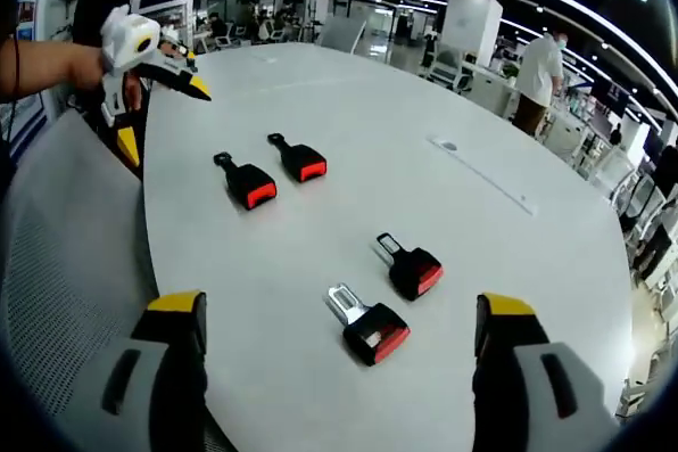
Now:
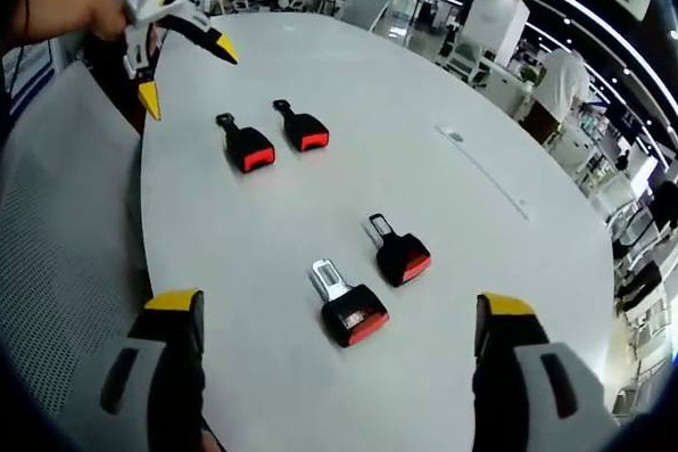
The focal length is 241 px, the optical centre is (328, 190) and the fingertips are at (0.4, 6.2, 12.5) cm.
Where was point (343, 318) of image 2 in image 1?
[366, 338]
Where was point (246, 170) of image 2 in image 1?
[250, 206]
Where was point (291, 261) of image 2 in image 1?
[305, 289]
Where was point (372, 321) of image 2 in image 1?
[394, 337]
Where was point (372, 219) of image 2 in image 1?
[380, 239]
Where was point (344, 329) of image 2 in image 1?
[368, 348]
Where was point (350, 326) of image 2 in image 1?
[374, 344]
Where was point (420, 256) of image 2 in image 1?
[431, 268]
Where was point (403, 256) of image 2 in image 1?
[415, 270]
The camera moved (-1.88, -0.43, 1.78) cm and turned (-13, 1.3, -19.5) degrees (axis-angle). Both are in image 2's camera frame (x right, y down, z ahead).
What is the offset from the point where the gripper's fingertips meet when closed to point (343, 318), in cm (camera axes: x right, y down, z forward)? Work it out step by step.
Match in image 1: (366, 338)
Lens distortion: too large to triangulate
Estimated depth ~ 18.7 cm
Right of the camera ~ 1.3 cm
Down from the camera ~ 11.1 cm
From the fingertips = (right, down, depth) - fingertips = (1.3, 11.1, 18.7) - (0.4, 6.2, 12.5) = (0.9, 4.9, 6.2) cm
If I closed now, would that point be between the fingertips? no
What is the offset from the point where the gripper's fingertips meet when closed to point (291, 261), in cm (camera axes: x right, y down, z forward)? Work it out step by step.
Match in image 1: (305, 289)
Lens distortion: too large to triangulate
Estimated depth ~ 24.2 cm
Right of the camera ~ -3.9 cm
Down from the camera ~ 7.4 cm
From the fingertips = (right, down, depth) - fingertips = (-3.9, 7.4, 24.2) - (0.4, 6.2, 12.5) = (-4.3, 1.2, 11.7) cm
If I closed now, would that point be between the fingertips? no
